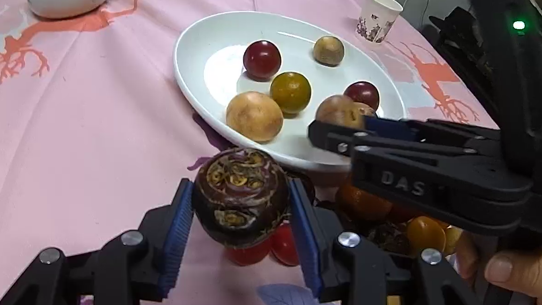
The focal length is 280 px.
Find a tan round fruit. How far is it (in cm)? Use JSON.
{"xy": [253, 114], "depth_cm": 21.6}
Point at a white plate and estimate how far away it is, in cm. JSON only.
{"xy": [210, 49], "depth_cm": 31.4}
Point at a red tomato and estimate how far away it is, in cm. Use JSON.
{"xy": [281, 241], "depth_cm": 16.8}
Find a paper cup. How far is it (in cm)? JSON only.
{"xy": [379, 12], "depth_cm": 40.2}
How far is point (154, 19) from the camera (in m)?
0.363
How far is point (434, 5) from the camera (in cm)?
113.5
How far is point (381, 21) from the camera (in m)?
0.412
